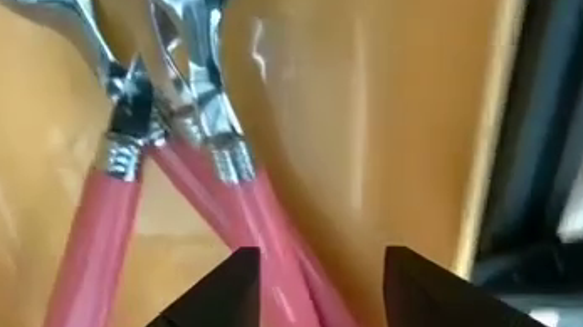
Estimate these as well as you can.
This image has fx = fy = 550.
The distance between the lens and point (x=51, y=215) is 159 millimeters.
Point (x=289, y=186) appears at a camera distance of 151 millimeters.
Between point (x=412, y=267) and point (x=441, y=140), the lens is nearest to point (x=412, y=267).
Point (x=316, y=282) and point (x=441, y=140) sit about 53 millimeters from each other.
